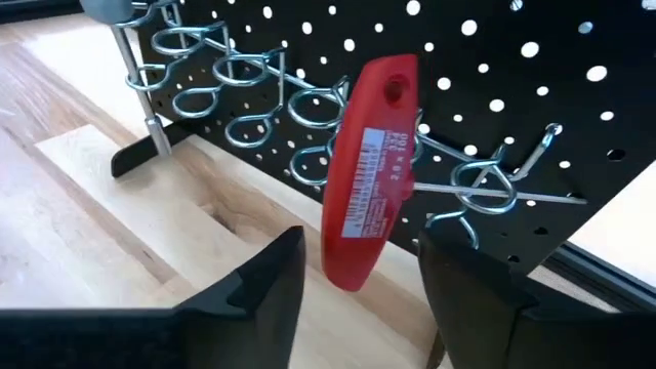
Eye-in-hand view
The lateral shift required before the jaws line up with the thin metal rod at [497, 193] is 0.066 metres right.
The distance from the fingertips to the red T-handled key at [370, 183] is 0.022 metres.
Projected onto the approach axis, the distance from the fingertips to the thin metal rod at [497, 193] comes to 0.046 metres.
